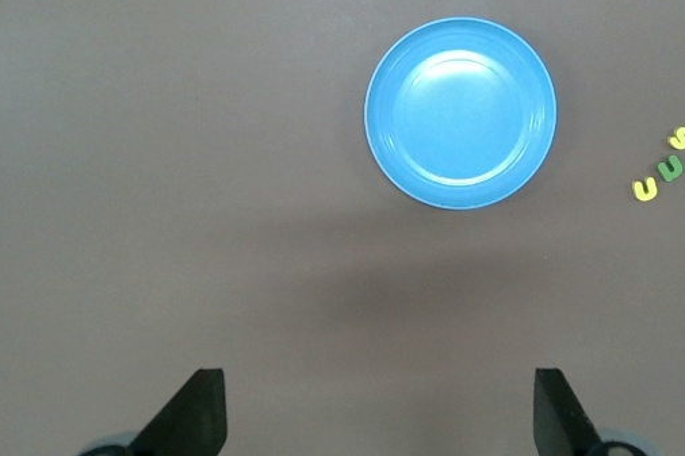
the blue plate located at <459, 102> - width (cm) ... 19.6
